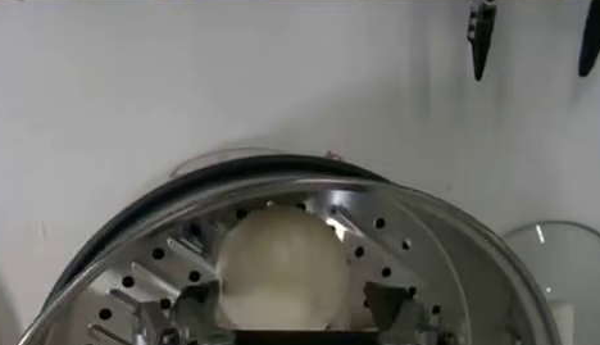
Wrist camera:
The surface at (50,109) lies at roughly 33.4 cm from the camera.
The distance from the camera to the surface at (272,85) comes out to 38.4 cm.
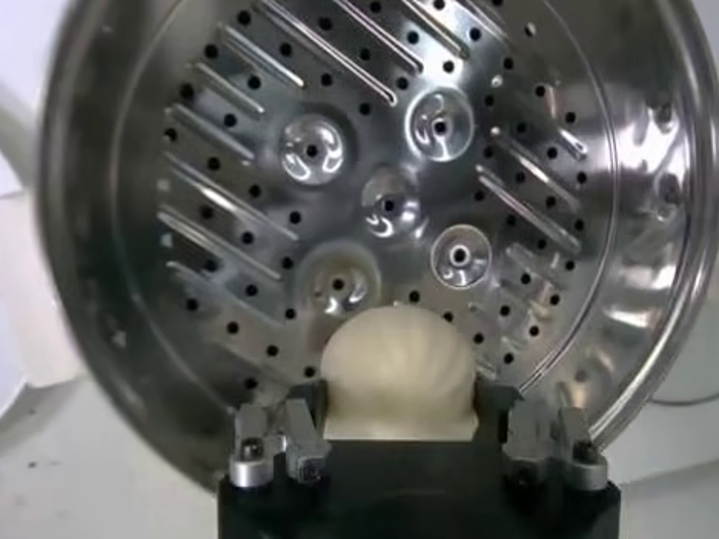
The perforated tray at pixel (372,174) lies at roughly 27.4 cm from the camera.
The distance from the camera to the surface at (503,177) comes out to 28.3 cm.
